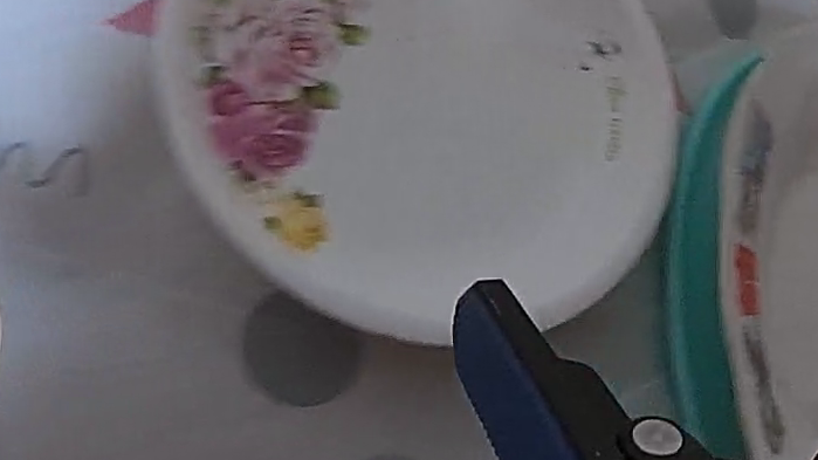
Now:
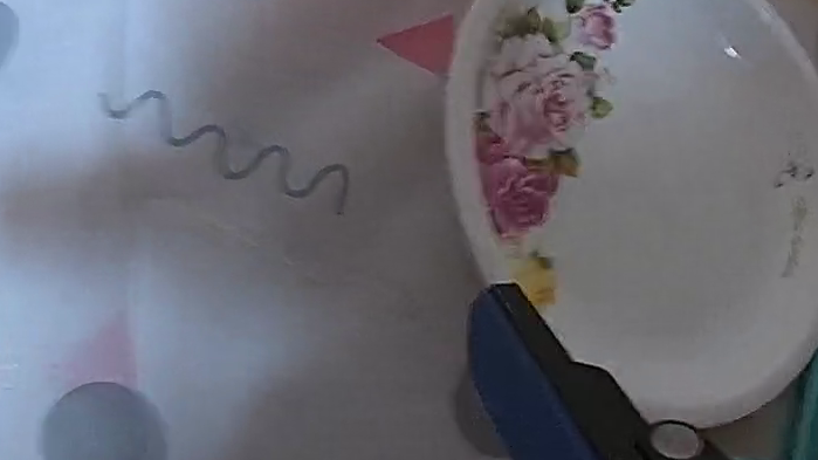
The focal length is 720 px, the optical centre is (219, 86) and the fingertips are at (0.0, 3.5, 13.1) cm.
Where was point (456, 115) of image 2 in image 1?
[173, 74]
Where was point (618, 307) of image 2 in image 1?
[411, 227]
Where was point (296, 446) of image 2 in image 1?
[90, 426]
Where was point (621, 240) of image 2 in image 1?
[399, 161]
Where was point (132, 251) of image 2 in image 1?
out of view
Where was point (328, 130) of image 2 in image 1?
[69, 117]
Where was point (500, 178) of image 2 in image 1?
[245, 127]
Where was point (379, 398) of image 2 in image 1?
[163, 366]
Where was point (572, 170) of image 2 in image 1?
[330, 102]
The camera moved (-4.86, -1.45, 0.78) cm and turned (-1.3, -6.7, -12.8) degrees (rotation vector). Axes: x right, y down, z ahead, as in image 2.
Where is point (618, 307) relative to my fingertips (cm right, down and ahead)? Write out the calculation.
Same point in image 1: (411, 227)
Lens distortion: too large to triangulate
Estimated depth ~ 17.3 cm
Right of the camera ~ 11.2 cm
Down from the camera ~ 6.2 cm
From the fingertips = (right, down, depth) - fingertips = (11.2, 6.2, 17.3) - (0.0, 3.5, 13.1) = (11.2, 2.7, 4.2) cm
Would closing now pinch that exact spot? no
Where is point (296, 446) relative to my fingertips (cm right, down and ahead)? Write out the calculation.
Same point in image 1: (90, 426)
Lens distortion: too large to triangulate
Estimated depth ~ 15.7 cm
Right of the camera ~ 1.9 cm
Down from the camera ~ 8.6 cm
From the fingertips = (right, down, depth) - fingertips = (1.9, 8.6, 15.7) - (0.0, 3.5, 13.1) = (1.9, 5.1, 2.6) cm
Would closing now pinch that exact spot? no
